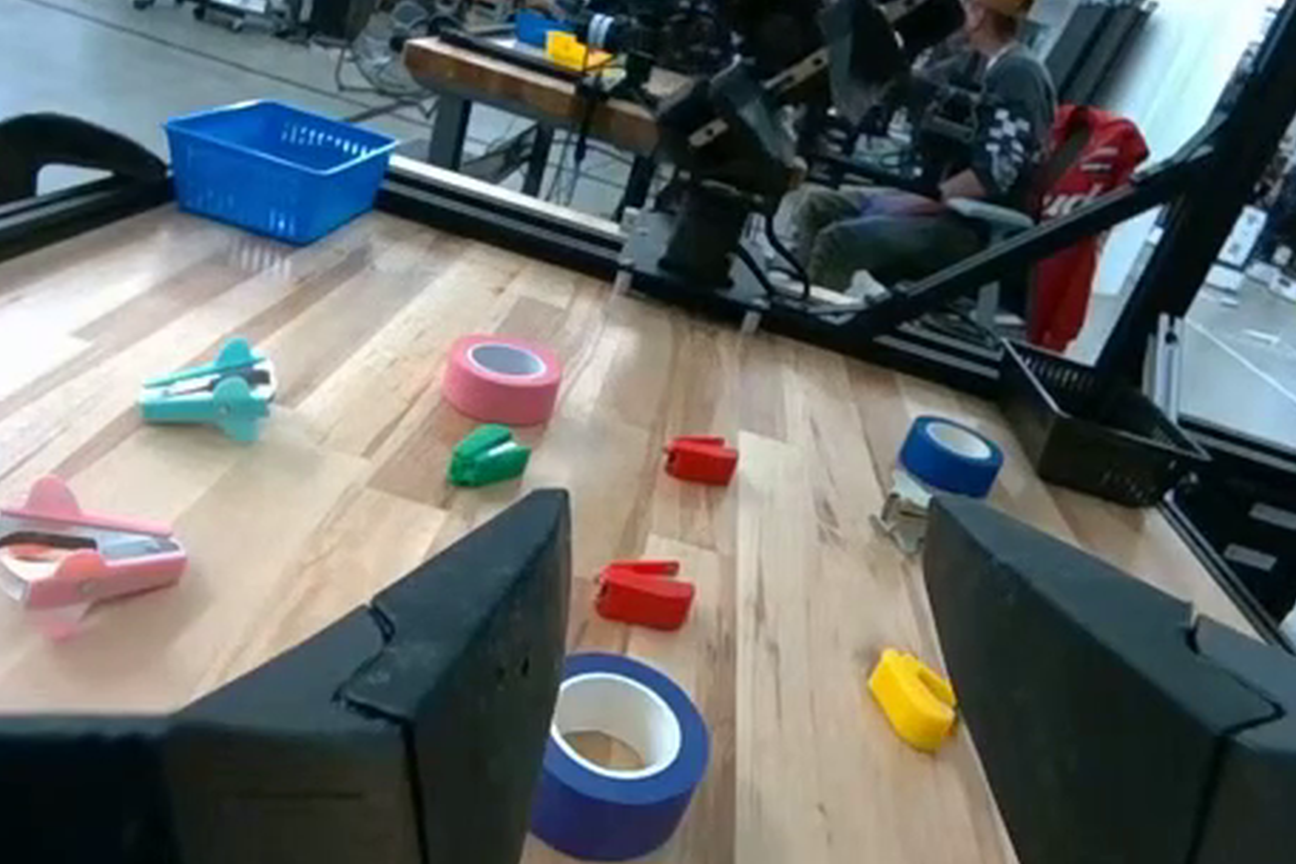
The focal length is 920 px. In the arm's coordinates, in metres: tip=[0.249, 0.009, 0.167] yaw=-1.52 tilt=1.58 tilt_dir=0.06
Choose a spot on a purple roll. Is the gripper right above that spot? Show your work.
Purple roll: pixel (621, 746)
Spot straight below the gripper: below the picture
Gap right in the picture ≈ 0.018 m
Gap up in the picture ≈ 0.159 m
Picture right, in the arm's axes = (cos(yaw), sin(yaw)) = (cos(-1.52), sin(-1.52)) = (0.051, -0.999)
Picture up, in the arm's axes = (-sin(yaw), cos(yaw)) = (0.999, 0.051)
Move = gap right · picture right + gap up · picture up = 0.018 · (0.051, -0.999) + 0.159 · (0.999, 0.051) = (0.160, -0.010) m
Goal = tip + move = (0.249, 0.009) + (0.160, -0.010) = (0.409, -0.001) m
Distance to move = √(0.160² + (-0.010)²) = 0.160 m
Lined up (within 0.02 m)? 0.160 ≥ 0.02, so no
